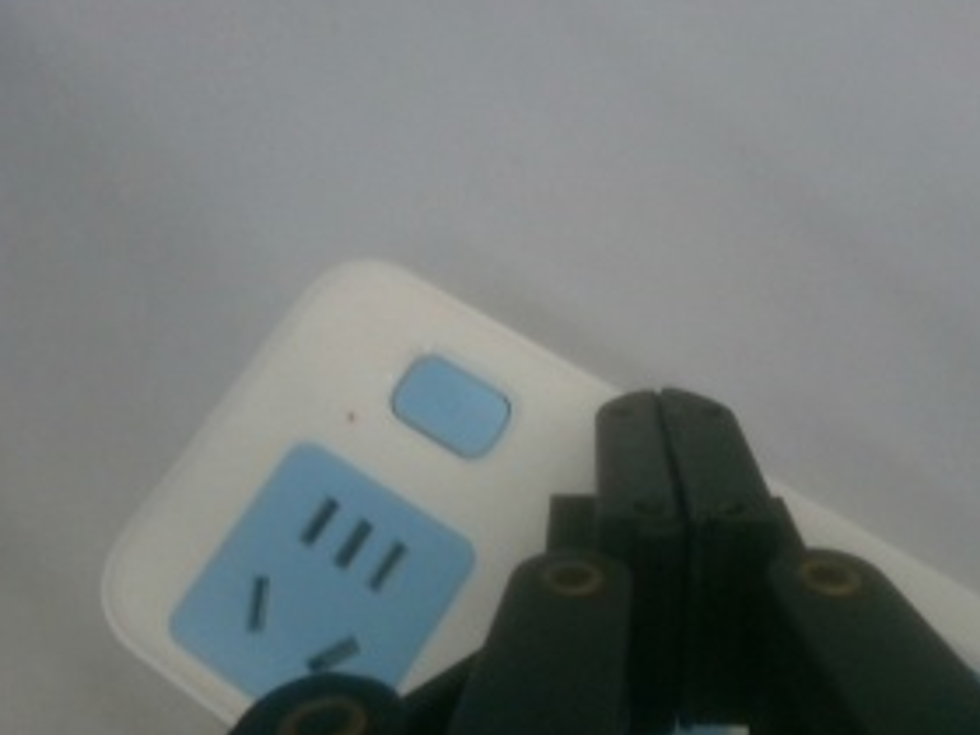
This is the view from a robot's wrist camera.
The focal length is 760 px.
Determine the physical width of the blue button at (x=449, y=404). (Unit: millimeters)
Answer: Roughly 11mm.
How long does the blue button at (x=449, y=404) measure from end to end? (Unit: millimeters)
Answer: About 17mm.
